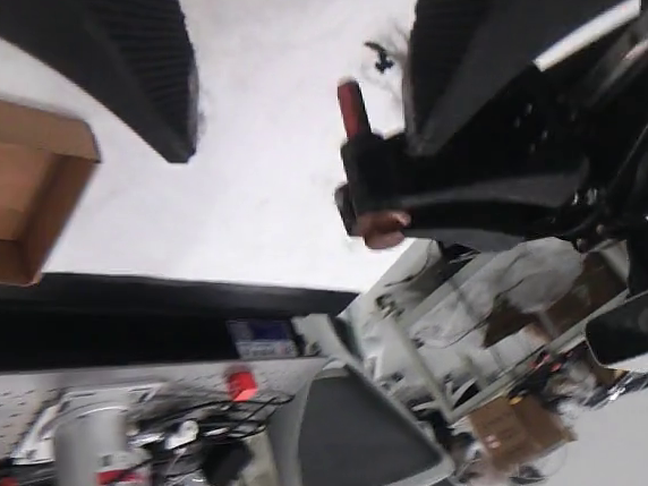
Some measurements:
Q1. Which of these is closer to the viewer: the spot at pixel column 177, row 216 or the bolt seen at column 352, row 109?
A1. the bolt seen at column 352, row 109

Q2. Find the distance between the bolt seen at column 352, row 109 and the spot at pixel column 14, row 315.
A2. 54.7 centimetres

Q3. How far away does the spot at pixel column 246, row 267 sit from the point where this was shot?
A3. 72.8 centimetres

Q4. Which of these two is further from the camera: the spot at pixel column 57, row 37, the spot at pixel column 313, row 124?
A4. the spot at pixel column 313, row 124

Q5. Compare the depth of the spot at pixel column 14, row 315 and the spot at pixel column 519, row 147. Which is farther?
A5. the spot at pixel column 14, row 315

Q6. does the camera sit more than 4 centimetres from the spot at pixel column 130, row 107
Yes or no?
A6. yes

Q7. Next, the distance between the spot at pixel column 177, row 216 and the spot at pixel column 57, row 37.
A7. 53.4 centimetres

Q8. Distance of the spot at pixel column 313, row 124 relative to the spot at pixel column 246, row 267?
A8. 23.3 centimetres

